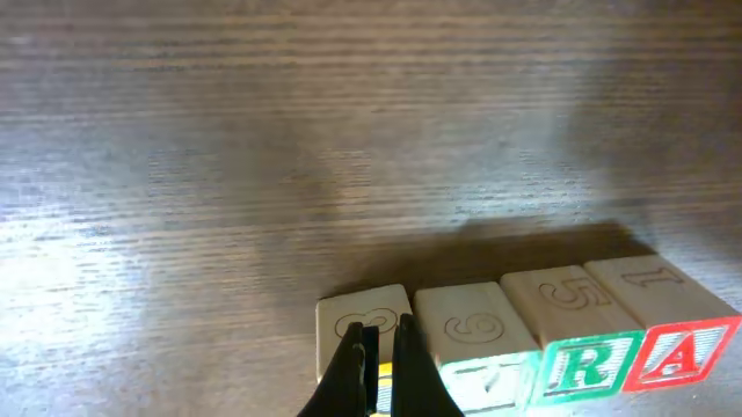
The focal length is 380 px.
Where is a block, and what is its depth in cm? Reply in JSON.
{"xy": [689, 320], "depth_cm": 10.6}
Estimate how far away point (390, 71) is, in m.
0.09
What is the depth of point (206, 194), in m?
0.10
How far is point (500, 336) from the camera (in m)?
0.11
